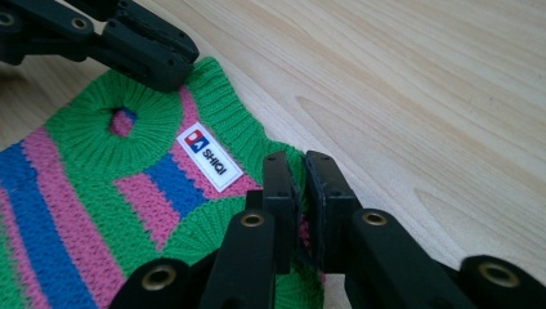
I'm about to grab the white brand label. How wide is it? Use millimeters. 14 millimeters
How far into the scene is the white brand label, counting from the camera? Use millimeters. 131 millimeters
